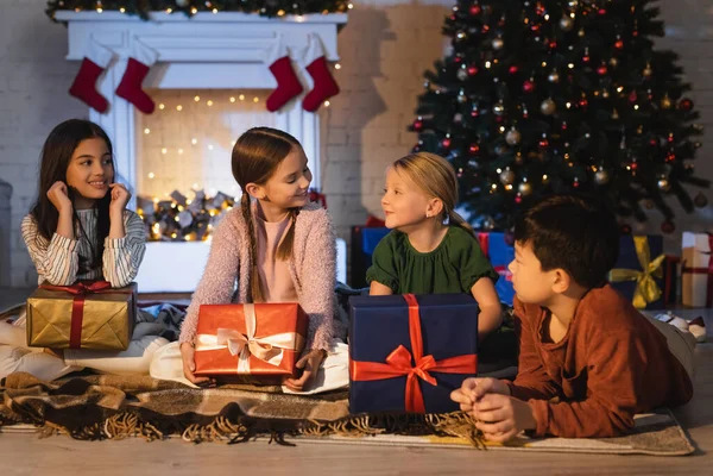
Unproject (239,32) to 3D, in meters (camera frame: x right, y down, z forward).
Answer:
(-0.66, -1.16, 4.91)

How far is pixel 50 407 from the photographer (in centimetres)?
226

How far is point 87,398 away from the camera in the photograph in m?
2.36

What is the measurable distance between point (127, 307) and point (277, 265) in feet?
1.53

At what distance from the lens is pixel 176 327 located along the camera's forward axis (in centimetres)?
323

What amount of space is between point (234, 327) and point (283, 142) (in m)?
0.61

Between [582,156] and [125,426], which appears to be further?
[582,156]

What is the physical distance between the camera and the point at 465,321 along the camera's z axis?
2.16 meters

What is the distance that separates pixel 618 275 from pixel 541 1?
1383 millimetres

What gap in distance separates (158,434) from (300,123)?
3144 mm

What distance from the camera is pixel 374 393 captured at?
2.18 meters

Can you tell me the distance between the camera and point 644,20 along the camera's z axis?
4.25m

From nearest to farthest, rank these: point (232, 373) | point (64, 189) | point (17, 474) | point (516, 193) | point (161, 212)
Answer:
point (17, 474) < point (232, 373) < point (64, 189) < point (516, 193) < point (161, 212)

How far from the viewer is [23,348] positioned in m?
2.73

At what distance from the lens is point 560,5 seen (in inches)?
165

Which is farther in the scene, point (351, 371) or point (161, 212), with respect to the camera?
point (161, 212)

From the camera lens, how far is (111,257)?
2.75 meters

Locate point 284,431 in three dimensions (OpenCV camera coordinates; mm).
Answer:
(-179, 481, 2168)

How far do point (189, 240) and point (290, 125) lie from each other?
0.89m

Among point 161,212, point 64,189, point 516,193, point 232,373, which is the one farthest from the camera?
point 161,212

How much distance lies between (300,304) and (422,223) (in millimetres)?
436

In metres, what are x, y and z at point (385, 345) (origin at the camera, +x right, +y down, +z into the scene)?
(0.07, 0.27, 2.15)

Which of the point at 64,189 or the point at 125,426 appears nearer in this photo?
the point at 125,426
